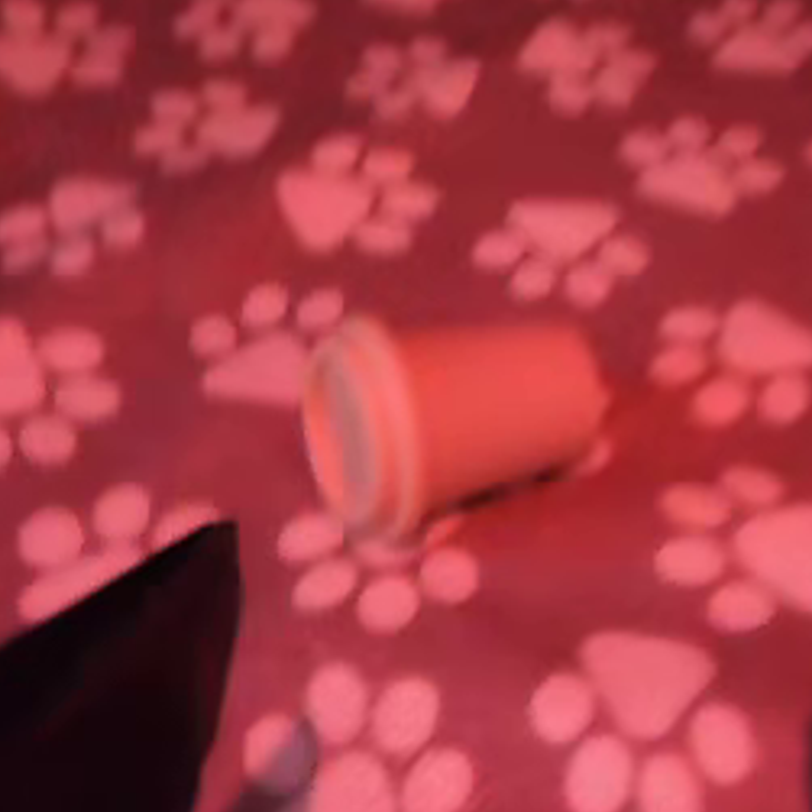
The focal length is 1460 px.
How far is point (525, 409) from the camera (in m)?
0.237
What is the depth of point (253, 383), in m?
0.264
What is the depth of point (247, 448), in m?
0.254
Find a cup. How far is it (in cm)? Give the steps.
Position in the image: (425, 418)
Edge pixels: (304, 424), (592, 433)
Size in pixels = √((592 − 304)² + (433 − 424)²) = 288 px
True size ≈ 4.8 cm
Depth = focal length × true size / size in pixels = 1460 × 4.8 / 288 = 24.3 cm
